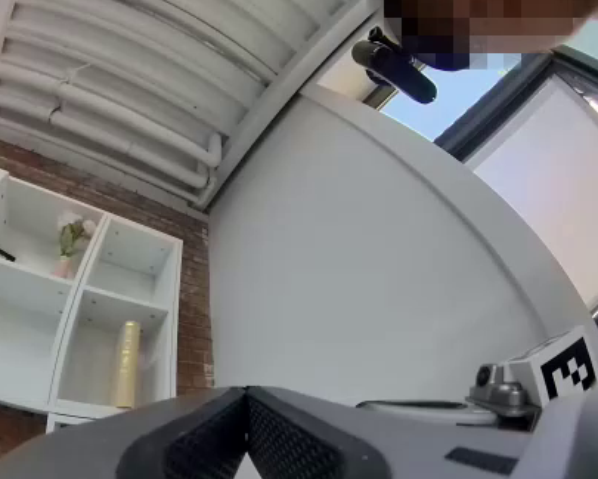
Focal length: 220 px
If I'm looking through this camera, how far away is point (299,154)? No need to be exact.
Around 111 cm

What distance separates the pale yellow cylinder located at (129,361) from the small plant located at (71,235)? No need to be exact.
Around 46 cm

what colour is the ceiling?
the ceiling is white or light grey.

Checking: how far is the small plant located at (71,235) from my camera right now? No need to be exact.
Around 49 cm

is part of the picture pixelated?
yes, a patch at the top right is pixelated.

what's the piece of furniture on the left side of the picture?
a white shelf unit

